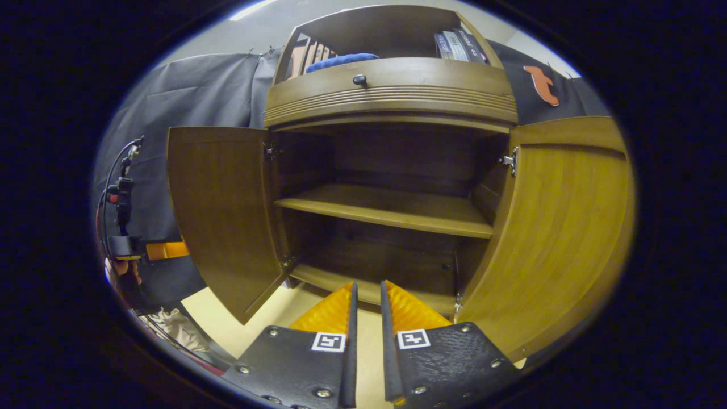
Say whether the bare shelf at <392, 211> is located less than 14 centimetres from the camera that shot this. No
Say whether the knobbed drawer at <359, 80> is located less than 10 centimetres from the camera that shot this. No
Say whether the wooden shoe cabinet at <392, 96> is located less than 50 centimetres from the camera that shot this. Yes
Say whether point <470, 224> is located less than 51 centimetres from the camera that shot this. Yes
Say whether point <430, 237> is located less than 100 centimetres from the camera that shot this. Yes
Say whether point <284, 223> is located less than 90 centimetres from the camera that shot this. Yes
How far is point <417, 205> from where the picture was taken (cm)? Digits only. 34.8
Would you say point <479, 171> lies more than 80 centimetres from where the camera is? No
